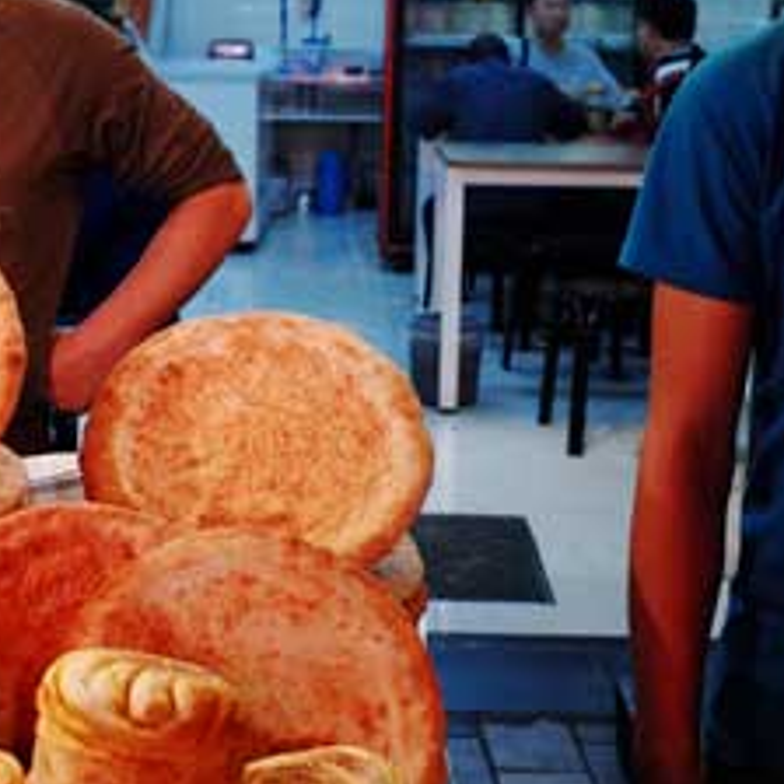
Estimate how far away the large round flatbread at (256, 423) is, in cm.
149.9
